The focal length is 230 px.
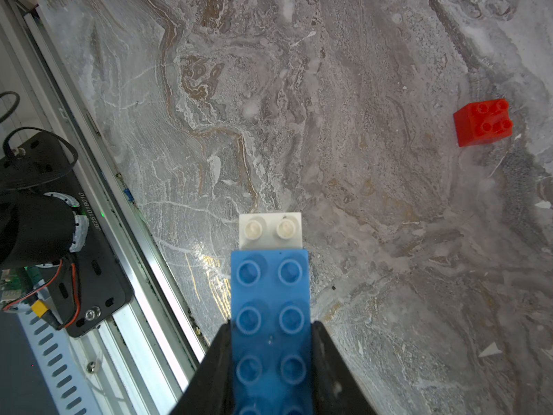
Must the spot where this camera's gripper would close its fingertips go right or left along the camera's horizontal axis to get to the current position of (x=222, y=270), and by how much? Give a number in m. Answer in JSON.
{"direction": "left", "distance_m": 0.053}

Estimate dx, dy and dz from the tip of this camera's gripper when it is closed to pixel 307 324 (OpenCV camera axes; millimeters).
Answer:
(12, -10, -10)

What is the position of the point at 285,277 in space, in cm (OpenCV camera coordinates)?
(0.3, 2.4, 8.7)

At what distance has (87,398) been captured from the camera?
0.227 meters

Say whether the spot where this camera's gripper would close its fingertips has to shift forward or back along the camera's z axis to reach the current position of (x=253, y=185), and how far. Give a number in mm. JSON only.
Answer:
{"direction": "forward", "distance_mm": 140}

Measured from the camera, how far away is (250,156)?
238 millimetres

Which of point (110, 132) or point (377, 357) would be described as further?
point (110, 132)

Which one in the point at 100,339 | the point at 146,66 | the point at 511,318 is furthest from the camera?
the point at 146,66

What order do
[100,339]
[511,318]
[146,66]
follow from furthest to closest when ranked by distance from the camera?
[146,66], [100,339], [511,318]

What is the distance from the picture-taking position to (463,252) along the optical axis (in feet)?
0.716

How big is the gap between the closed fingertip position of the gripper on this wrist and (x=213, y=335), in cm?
15.8

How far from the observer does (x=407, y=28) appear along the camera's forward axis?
240 mm

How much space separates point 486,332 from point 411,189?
0.134 meters

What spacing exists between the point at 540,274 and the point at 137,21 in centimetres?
47.4

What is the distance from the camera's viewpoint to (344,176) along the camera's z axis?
9.09 inches

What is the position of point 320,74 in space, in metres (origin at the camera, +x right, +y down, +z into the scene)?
(0.046, -0.130, 0.241)

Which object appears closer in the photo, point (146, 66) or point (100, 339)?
point (100, 339)

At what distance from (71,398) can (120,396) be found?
0.050 meters

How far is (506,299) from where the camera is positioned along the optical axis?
213 mm

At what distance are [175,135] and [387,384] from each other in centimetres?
30.6

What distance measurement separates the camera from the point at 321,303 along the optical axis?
0.729 ft

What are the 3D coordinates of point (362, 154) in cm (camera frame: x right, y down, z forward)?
(8.5, -5.0, 23.2)

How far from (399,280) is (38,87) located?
438mm

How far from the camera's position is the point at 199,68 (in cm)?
25.0

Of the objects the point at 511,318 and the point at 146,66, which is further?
the point at 146,66

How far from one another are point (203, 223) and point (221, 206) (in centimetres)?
2.4

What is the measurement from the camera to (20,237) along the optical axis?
17.6 cm
